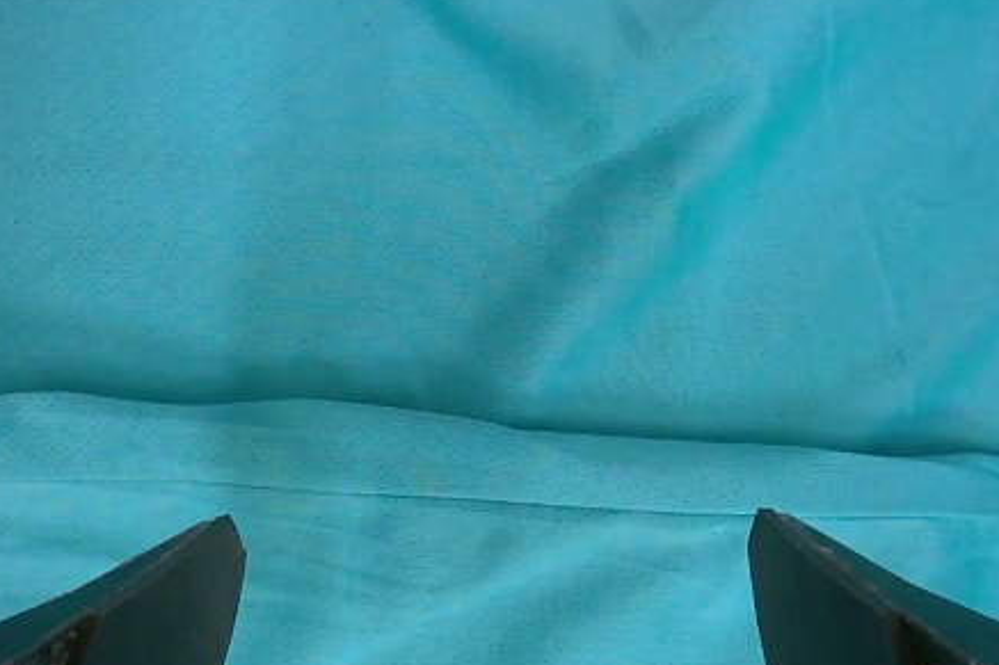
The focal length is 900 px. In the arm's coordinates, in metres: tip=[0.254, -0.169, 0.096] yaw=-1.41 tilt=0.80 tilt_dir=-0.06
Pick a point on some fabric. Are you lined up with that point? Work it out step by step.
Fabric: at (476, 236)
Going straight down, the gripper lands at: (424, 466)
Error right in the image: about 0.013 m
Error up in the image: about 0.058 m
Image right, in the arm's axes = (cos(yaw), sin(yaw)) = (cos(-1.41), sin(-1.41)) = (0.160, -0.987)
Image up, in the arm's axes = (-sin(yaw), cos(yaw)) = (0.987, 0.160)
Move = error right * image right + error up * image up = 0.013 * (0.160, -0.987) + 0.058 * (0.987, 0.160) = (0.059, -0.004) m
Target = tip + move = (0.254, -0.169) + (0.059, -0.004) = (0.313, -0.173) m
Distance to move = sqrt(0.059^2 + (-0.004)^2) = 0.059 m
Lined up (within 0.02 m)? 0.059 >= 0.02, so no
